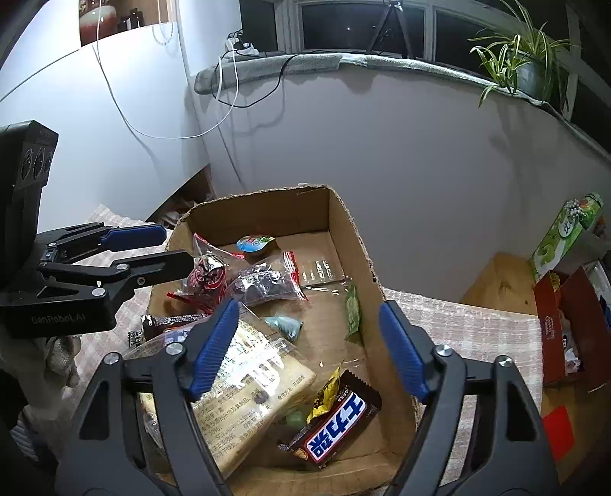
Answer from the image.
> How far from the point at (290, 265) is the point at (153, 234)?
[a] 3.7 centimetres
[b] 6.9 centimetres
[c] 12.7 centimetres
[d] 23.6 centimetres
[c]
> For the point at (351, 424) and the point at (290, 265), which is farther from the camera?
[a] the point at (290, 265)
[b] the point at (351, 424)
[a]
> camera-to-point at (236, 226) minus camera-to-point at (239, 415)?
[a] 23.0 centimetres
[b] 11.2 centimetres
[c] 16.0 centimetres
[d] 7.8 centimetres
[c]
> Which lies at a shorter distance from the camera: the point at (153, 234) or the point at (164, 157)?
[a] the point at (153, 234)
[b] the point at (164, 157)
[a]
